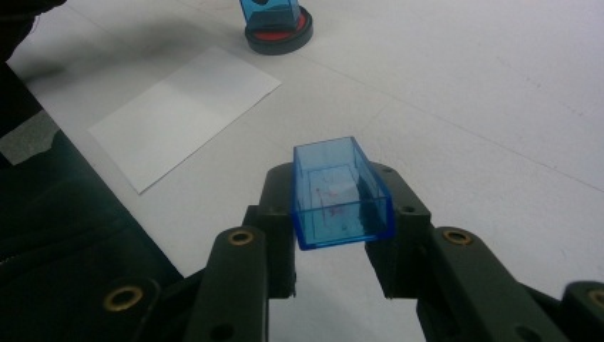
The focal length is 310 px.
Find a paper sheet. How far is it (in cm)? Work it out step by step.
Location: (170, 120)
Opposite edges: (115, 161), (244, 61)
Size in the image = √((244 − 115)² + (161 − 61)²) = 163 px
True size ≈ 14.7 cm
Depth = focal length × true size / size in the image = 310 × 14.7 / 163 = 28.0 cm
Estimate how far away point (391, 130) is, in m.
0.23
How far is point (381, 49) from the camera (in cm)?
28.4
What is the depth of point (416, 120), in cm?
23.2
